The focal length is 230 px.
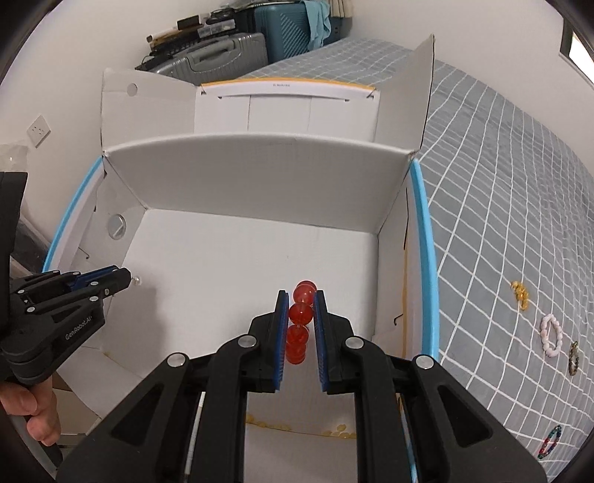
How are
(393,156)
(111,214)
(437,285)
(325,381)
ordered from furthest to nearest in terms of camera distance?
(111,214), (393,156), (437,285), (325,381)

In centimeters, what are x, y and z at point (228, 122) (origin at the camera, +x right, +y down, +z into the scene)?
(-13.8, -22.2, 36.8)

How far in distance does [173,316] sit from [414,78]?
1.138 feet

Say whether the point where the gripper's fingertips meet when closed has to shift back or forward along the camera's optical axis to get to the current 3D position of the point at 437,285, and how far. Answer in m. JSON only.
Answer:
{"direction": "back", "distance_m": 0.021}

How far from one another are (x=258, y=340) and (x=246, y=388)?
1.8 cm

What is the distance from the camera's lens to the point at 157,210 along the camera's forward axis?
28.2cm

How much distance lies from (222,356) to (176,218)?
26.4 cm

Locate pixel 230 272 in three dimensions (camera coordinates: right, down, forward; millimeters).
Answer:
(-79, 33, 238)

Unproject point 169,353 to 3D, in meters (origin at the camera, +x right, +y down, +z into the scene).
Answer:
(-0.142, 0.119, 0.193)

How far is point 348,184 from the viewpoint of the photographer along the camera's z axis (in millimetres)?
195

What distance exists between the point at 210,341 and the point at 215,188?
160 mm

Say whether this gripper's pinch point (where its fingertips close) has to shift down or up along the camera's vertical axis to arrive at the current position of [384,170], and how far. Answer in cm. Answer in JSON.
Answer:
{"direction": "up", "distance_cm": 9.5}

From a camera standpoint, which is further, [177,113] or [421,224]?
[177,113]

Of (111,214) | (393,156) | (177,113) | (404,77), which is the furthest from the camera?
(177,113)

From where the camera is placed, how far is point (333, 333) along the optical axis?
0.08 meters

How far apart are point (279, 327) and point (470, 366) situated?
0.771 ft

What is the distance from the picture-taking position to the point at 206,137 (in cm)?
16.9

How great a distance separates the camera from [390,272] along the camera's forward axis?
0.19 m

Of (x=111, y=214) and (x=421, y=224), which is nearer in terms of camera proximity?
(x=421, y=224)

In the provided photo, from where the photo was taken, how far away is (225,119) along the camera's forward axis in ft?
1.20

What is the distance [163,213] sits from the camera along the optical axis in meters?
0.28

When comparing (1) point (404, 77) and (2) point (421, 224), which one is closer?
(2) point (421, 224)

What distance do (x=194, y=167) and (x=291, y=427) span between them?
26.8 cm

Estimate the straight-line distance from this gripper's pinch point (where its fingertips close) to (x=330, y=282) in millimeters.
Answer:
106

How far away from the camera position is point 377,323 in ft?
0.65

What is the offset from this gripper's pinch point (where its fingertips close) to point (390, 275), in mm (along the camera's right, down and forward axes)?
(74, -8, 56)

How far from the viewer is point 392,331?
153 millimetres
